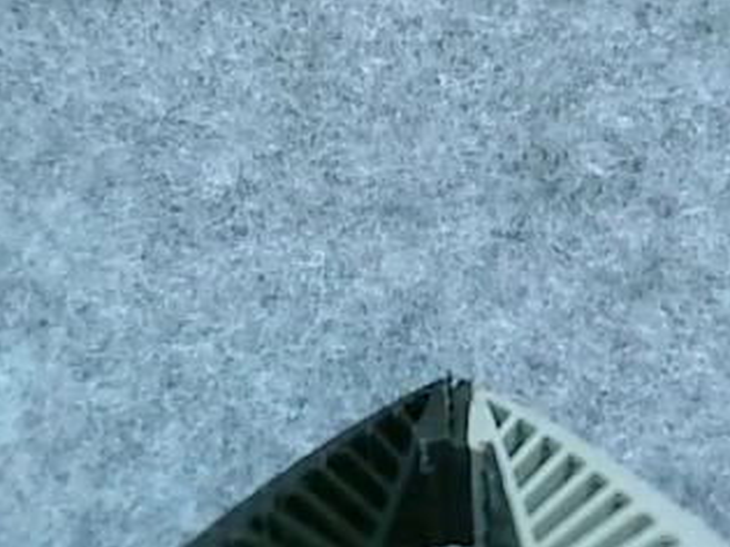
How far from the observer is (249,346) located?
0.445 feet

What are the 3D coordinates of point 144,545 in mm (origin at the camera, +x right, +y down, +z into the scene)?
(-27, 34, 138)

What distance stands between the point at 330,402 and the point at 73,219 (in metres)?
0.041

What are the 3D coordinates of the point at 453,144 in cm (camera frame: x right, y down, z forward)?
(1.1, -1.6, 13.1)

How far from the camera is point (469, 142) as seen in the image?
0.430 ft

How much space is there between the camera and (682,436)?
0.125 m

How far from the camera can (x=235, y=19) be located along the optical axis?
0.137 meters

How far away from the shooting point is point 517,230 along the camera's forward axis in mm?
130

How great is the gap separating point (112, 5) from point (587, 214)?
0.067m

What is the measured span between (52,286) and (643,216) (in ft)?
0.248

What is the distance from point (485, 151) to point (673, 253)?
0.027 meters

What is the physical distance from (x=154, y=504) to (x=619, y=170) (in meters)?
0.072

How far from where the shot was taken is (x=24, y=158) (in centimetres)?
14.2

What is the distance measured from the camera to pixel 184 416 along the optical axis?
5.40 inches

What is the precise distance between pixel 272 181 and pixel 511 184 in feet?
0.100

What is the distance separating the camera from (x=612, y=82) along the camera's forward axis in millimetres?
128

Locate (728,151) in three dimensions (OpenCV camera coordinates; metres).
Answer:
(0.045, -0.015, 0.125)

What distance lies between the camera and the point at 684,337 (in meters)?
0.125
